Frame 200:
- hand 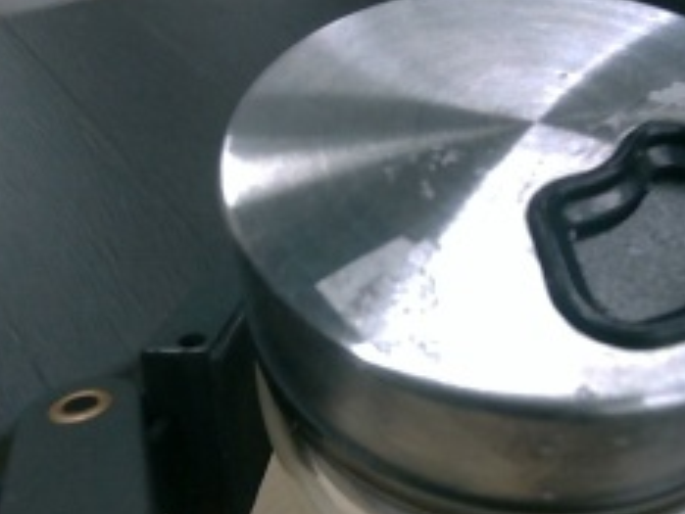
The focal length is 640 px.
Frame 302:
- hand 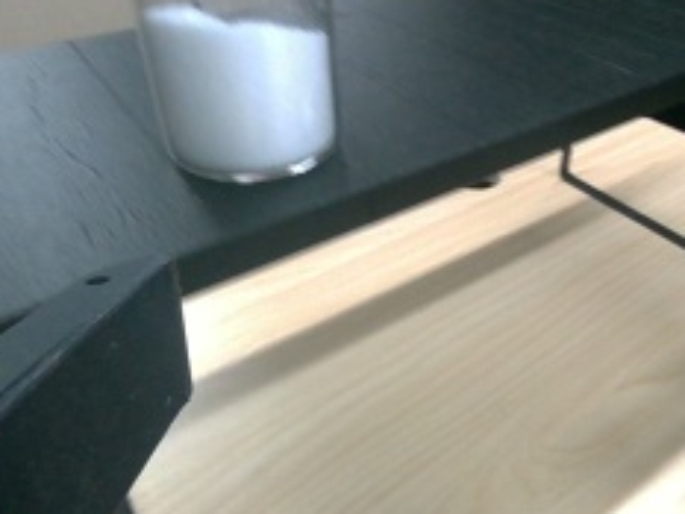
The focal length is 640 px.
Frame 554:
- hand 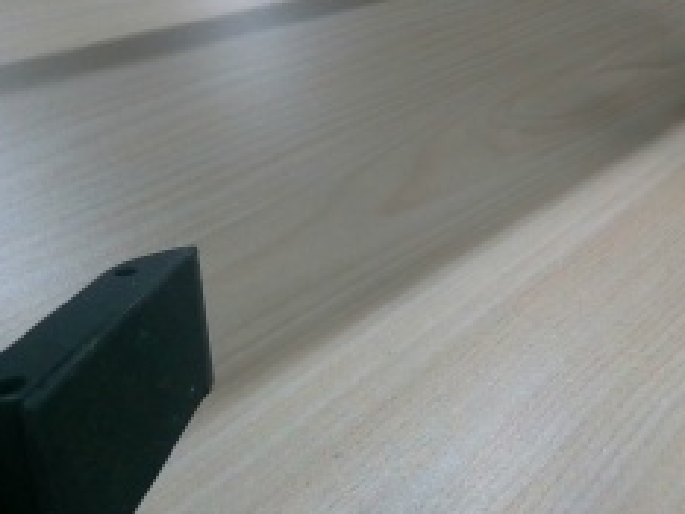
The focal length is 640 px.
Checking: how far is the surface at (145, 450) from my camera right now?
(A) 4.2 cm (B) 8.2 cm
B

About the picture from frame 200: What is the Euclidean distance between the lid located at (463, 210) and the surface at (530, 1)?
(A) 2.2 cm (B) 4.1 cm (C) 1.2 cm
B

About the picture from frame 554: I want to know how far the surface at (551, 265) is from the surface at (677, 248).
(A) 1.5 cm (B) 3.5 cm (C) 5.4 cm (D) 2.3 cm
C

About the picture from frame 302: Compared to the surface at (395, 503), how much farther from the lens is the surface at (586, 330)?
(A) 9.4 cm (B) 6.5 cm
A

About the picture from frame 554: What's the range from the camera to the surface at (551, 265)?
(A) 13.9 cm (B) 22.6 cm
B

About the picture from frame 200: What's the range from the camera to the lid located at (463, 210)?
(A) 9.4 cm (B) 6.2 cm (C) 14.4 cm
B

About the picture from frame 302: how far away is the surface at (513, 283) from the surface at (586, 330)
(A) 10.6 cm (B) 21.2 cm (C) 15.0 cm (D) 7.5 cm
D

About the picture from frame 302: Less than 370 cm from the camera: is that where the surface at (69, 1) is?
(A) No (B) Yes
B

